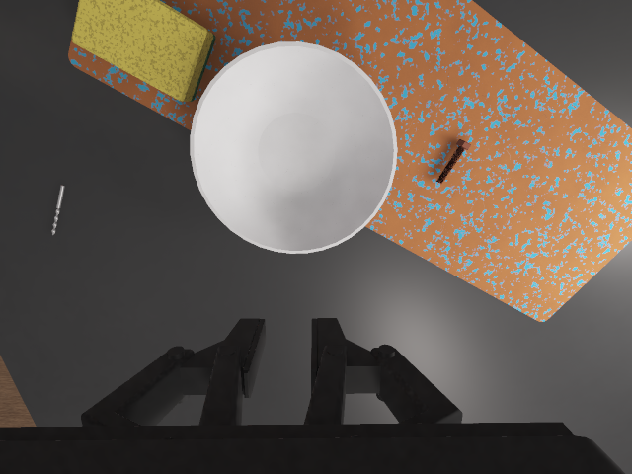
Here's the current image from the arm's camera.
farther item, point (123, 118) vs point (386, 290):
Point (386, 290).
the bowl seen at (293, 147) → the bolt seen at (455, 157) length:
6.3in.
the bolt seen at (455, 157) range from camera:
11.8in.
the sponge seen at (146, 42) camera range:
9.6in.
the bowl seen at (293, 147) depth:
11.8in.
